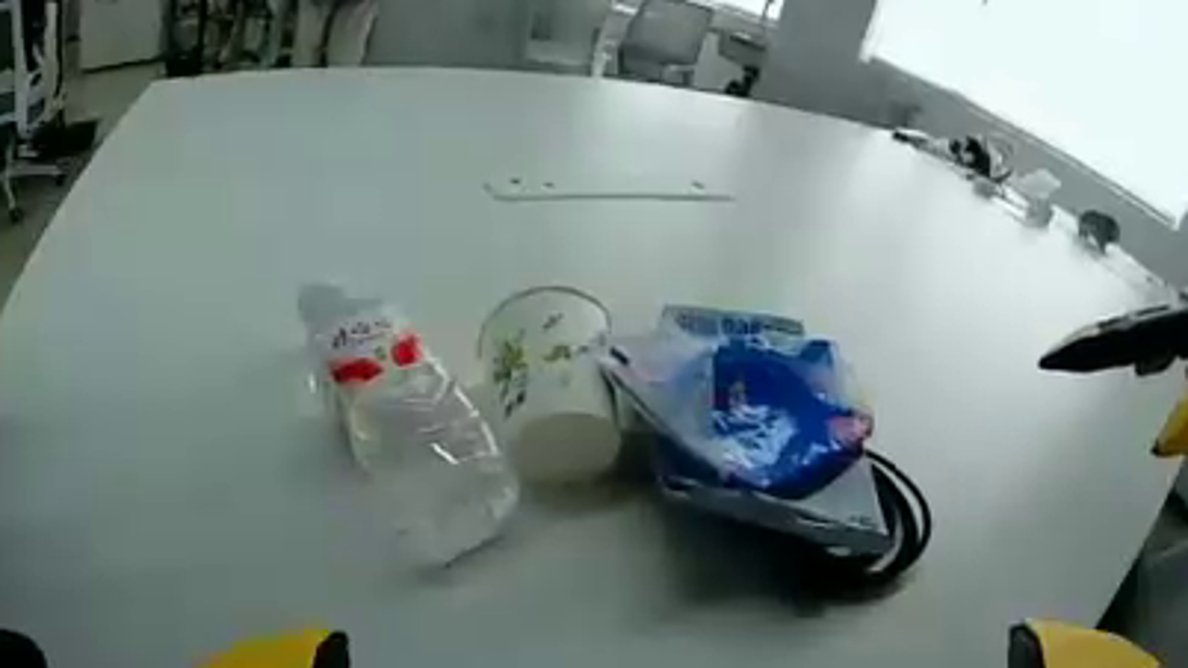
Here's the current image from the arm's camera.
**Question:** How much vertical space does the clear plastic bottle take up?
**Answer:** about 2.2 inches

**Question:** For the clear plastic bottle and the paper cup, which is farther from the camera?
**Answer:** the paper cup

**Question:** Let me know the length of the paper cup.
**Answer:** about 3.8 inches

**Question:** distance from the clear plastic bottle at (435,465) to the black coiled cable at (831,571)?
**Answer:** about 7.5 inches

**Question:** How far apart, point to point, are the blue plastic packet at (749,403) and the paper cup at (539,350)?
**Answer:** about 4.1 inches

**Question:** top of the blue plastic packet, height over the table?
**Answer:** about 3.1 inches

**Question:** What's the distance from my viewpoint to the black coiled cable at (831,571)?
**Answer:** about 11.3 inches

